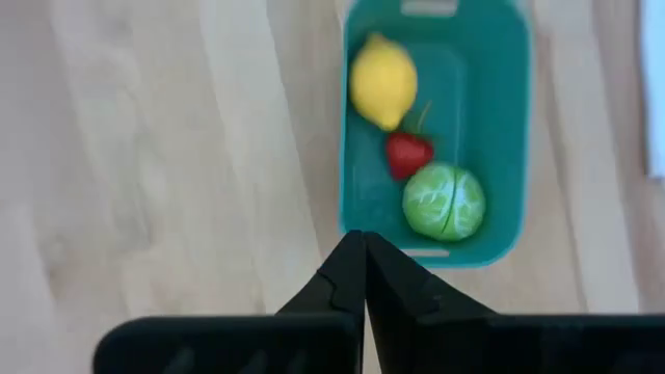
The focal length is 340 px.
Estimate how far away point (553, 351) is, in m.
0.036
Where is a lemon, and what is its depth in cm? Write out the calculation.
Position in the image: (384, 77)
Edge pixels: (362, 115), (403, 50)
Span in pixels = √((403 − 362)² + (115 − 50)²) = 77 px
Physical span ≈ 4.4 cm
Distance = focal length × physical span ÷ span in pixels = 340 × 4.4 ÷ 77 = 19.4 cm
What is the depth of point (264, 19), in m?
0.223
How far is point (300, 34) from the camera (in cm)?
22.6
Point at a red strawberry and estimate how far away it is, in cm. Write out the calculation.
Position in the image: (409, 150)
Edge pixels: (388, 156), (432, 156)
Span in pixels = 432 − 388 = 44 px
Physical span ≈ 2.8 cm
Distance = focal length × physical span ÷ span in pixels = 340 × 2.8 ÷ 44 = 21.6 cm
